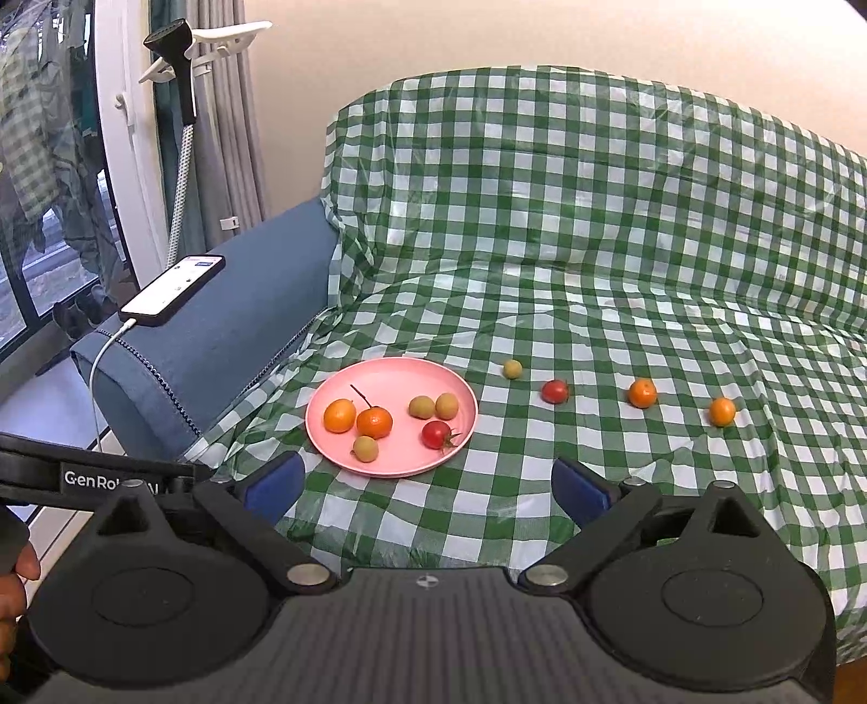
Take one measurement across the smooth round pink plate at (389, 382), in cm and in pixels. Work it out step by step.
Real size: about 20.2 cm
Edges: (305, 417), (477, 417)
Apparent size = 477 - 305 = 172 px
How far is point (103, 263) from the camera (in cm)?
150.6
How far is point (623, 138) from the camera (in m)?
0.64
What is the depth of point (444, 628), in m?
0.05
